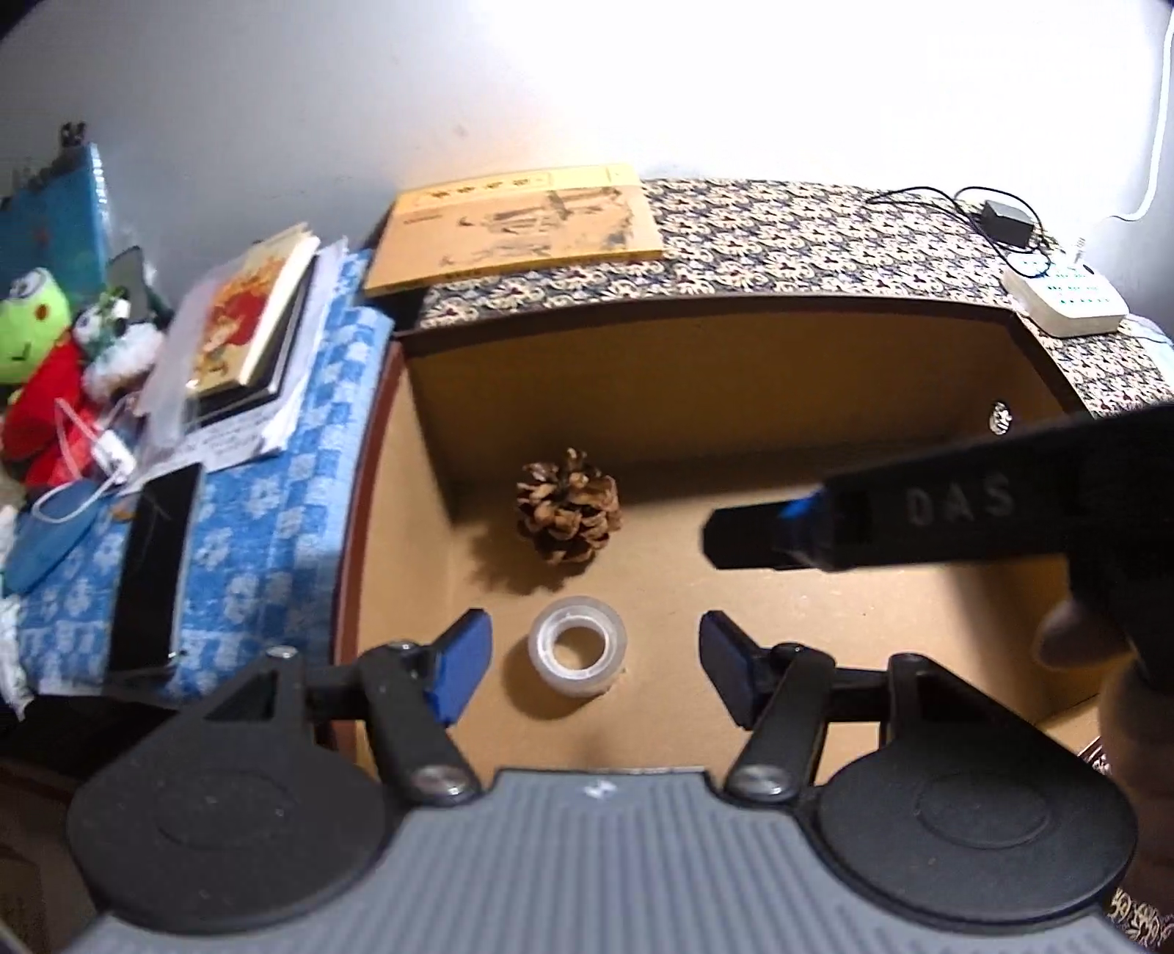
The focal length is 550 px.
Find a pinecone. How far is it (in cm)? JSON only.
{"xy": [569, 505], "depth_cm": 24.1}
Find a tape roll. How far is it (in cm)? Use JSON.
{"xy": [564, 614], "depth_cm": 23.2}
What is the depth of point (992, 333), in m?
0.226
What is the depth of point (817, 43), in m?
0.371
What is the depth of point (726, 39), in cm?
37.6
